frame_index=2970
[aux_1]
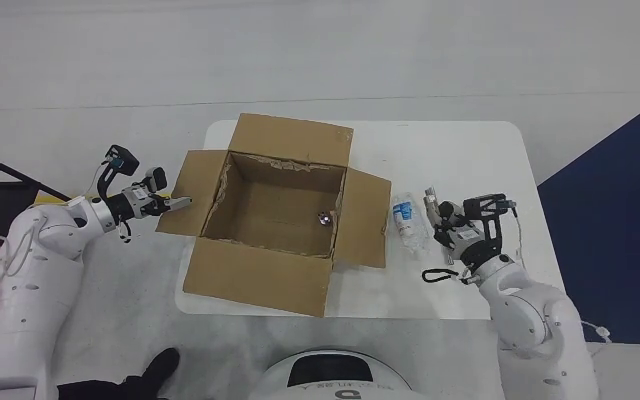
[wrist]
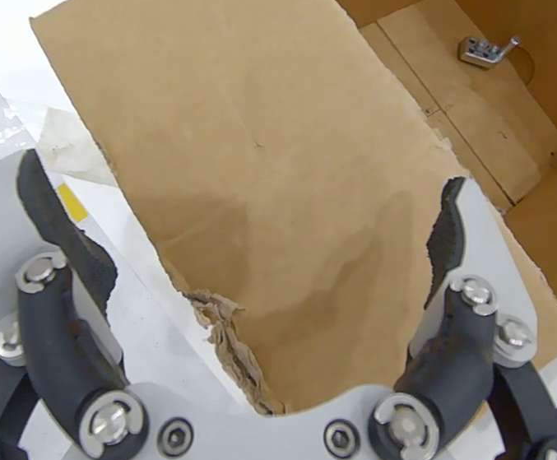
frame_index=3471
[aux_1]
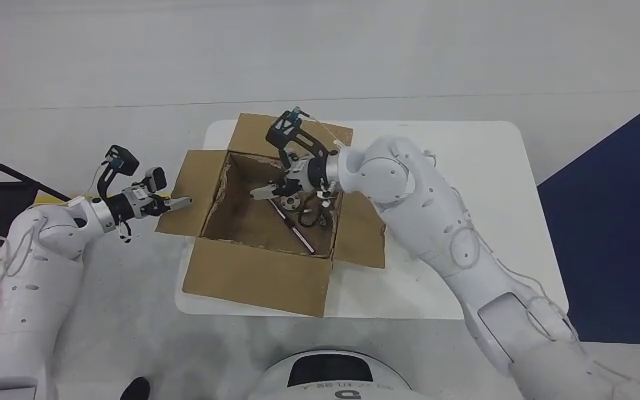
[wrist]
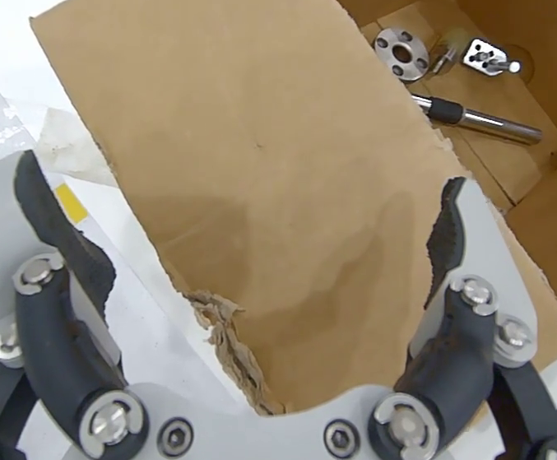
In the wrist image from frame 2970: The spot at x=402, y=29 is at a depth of 0.373 metres.
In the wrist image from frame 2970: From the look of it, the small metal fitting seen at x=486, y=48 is 0.373 metres from the camera.
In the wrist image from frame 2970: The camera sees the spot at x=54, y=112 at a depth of 0.271 metres.
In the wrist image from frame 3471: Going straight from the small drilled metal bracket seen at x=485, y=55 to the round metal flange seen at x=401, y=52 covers 0.095 metres.
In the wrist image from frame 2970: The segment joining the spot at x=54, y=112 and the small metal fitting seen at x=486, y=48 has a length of 0.399 metres.
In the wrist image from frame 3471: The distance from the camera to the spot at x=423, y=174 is 0.156 metres.
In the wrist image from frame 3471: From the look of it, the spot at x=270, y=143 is 0.150 metres from the camera.
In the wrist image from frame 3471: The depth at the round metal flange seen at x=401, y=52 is 0.343 metres.
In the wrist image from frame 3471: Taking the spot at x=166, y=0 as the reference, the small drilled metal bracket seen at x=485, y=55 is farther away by 0.218 metres.
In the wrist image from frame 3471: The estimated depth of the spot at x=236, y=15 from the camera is 0.153 metres.
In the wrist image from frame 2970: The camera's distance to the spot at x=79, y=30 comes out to 0.148 metres.
